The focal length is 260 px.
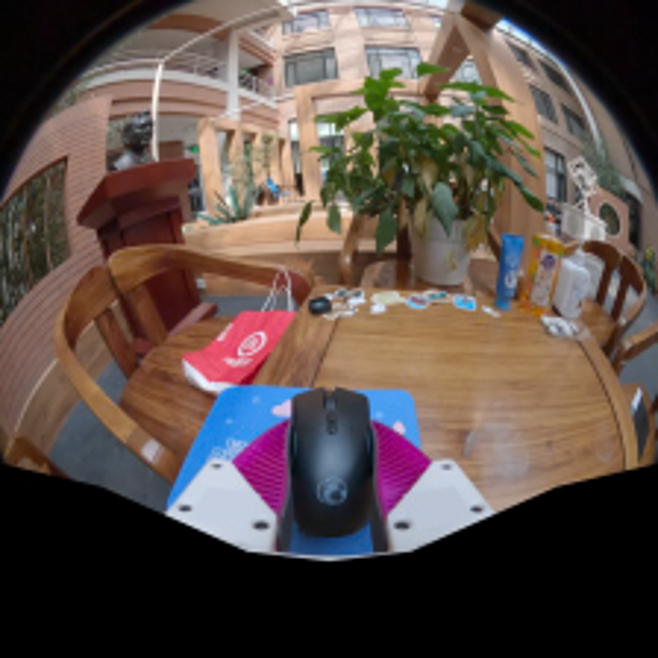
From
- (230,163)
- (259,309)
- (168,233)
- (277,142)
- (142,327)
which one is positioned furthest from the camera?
(277,142)

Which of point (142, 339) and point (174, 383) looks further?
point (142, 339)

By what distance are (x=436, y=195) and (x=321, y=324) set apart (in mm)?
505

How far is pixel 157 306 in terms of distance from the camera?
4.111ft

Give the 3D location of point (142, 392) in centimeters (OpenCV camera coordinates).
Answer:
(-53.0, 18.1, 56.7)

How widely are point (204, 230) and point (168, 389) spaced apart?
7.025 ft

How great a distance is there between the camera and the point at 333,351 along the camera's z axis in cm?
39.3

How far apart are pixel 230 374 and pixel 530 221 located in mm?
1768

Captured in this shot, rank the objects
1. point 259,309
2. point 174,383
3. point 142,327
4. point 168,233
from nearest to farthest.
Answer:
1. point 174,383
2. point 142,327
3. point 168,233
4. point 259,309

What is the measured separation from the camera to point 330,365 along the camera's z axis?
0.365 meters

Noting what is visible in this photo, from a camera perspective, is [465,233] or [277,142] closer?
[465,233]

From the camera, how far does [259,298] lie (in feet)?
6.705

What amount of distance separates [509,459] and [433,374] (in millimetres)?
163

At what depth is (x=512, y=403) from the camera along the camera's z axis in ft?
0.860

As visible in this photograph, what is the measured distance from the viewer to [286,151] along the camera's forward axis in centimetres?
588.0

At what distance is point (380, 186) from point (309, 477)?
3.141 ft

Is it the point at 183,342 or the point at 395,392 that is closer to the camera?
the point at 395,392

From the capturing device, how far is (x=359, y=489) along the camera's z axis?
4.37 inches

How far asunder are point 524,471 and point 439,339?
25.7cm

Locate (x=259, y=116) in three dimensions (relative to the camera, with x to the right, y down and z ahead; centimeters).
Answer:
(-185.8, -568.5, 486.2)

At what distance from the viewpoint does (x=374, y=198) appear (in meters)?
0.872

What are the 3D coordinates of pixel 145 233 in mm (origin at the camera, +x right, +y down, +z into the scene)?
(-987, -508, 1039)

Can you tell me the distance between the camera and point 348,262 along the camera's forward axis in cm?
81.1
